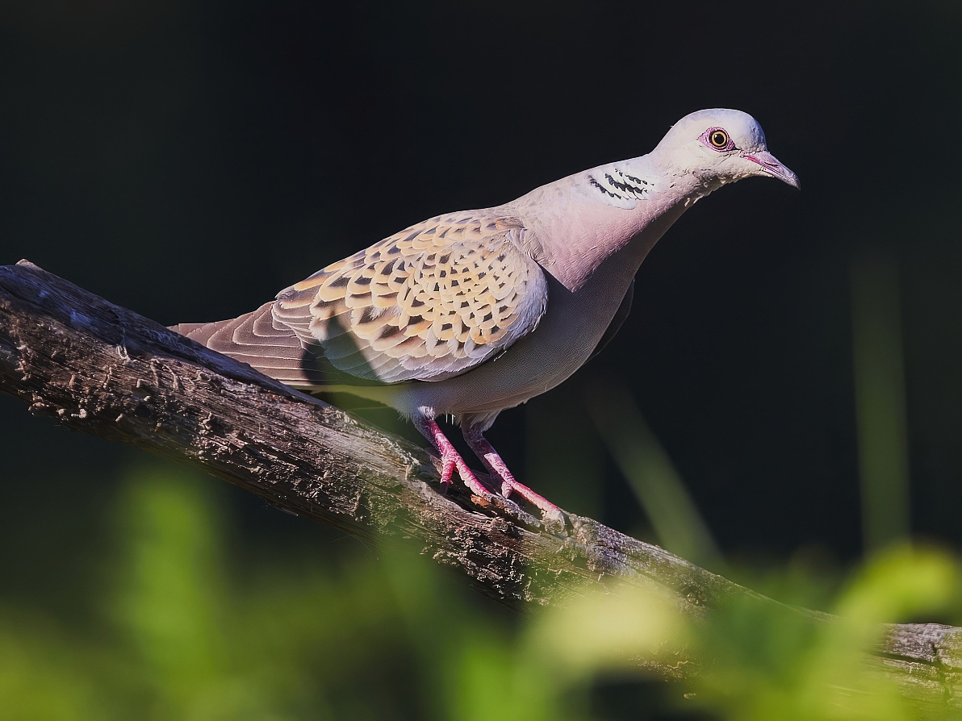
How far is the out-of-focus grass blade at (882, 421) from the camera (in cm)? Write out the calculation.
Edge pixels: (873, 256), (888, 543)
Actual span ≈ 7.5 cm
Span in pixels = √((888 - 873)² + (543 - 256)²) = 287 px
Focal length ≈ 20950 px
Depth = focal length · actual span / span in pixels = 20950 · 7.5 / 287 = 547.5 cm
